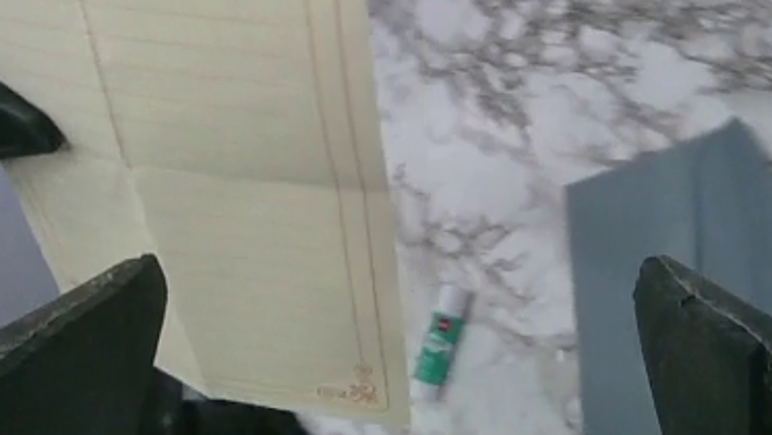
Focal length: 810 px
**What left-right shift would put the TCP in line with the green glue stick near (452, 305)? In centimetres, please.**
Roughly 2.3 centimetres to the right.

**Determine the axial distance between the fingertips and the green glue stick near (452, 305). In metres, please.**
0.209 metres forward.

